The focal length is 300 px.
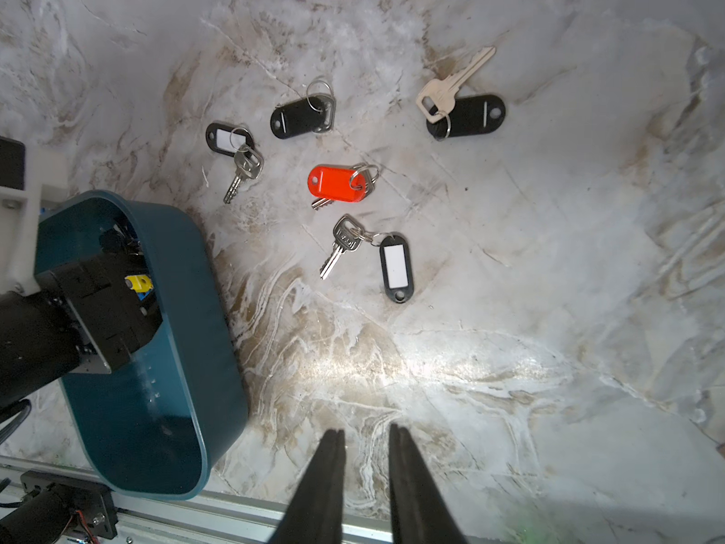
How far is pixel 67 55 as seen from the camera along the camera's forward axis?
1.017ft

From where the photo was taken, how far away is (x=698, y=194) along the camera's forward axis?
0.164 m

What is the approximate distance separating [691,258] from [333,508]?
224 mm

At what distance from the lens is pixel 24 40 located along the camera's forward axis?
1.075 feet

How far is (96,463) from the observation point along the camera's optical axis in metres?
0.296

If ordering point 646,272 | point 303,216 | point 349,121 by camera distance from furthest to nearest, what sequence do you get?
point 303,216
point 349,121
point 646,272

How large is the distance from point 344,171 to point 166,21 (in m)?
0.206

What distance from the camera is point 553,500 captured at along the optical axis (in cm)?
21.8

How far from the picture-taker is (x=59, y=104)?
0.326m

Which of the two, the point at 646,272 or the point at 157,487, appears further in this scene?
the point at 157,487

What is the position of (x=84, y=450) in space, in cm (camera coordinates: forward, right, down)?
(29.6, -26.6, 15.9)

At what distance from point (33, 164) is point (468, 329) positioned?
0.296 metres

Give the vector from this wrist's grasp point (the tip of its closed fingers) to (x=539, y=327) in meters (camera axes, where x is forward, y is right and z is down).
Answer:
(0.107, 0.116, -0.015)

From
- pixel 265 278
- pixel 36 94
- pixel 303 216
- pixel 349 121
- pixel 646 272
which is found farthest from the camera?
pixel 36 94

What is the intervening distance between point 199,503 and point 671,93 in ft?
1.731

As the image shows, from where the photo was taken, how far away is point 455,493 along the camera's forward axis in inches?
9.59

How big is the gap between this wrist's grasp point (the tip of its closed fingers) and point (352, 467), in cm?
21.1

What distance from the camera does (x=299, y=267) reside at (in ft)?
0.848

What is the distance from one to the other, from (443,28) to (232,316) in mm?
272

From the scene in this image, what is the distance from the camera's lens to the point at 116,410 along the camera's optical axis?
32.2 centimetres

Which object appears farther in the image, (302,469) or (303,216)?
(302,469)

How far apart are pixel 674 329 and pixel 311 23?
0.303m

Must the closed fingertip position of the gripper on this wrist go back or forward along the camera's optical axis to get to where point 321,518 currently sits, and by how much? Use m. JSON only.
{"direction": "back", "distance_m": 0.030}

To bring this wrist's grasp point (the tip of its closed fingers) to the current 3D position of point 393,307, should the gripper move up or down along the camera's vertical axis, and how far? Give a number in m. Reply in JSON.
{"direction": "up", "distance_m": 0.025}

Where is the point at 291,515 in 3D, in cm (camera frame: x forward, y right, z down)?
(6.4, -1.5, 4.7)

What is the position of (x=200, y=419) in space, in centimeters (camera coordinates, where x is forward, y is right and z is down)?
(23.6, -12.4, 10.5)

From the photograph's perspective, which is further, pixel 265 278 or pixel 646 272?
pixel 265 278
